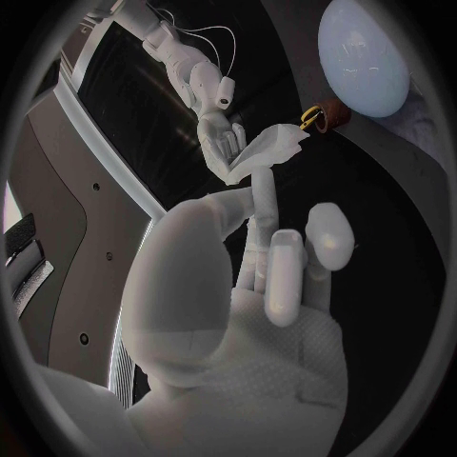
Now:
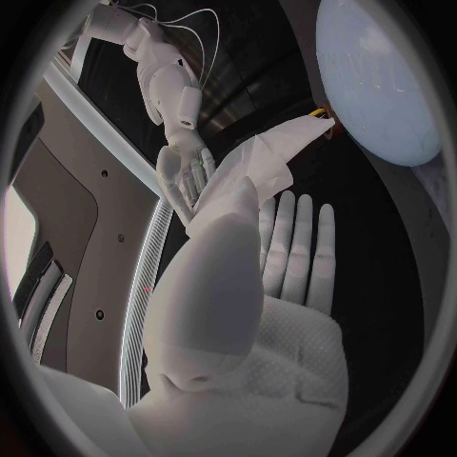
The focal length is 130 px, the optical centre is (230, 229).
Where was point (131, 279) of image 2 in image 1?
[120, 303]
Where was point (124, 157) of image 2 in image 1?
[117, 174]
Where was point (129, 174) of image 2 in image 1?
[121, 192]
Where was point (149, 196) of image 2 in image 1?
[140, 217]
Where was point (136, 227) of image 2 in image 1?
[126, 247]
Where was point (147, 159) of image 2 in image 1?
[140, 179]
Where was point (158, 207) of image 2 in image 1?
[150, 228]
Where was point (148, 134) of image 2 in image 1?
[142, 156]
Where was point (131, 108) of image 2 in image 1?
[129, 125]
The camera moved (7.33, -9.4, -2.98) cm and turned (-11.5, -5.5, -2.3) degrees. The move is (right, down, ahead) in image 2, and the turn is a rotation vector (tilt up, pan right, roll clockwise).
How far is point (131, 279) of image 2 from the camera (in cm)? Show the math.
In image 1: (120, 303)
Lens distortion: too large to triangulate
Depth: about 99.2 cm
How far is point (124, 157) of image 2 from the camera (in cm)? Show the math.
In image 1: (117, 174)
Lens distortion: too large to triangulate
Depth: about 105.3 cm
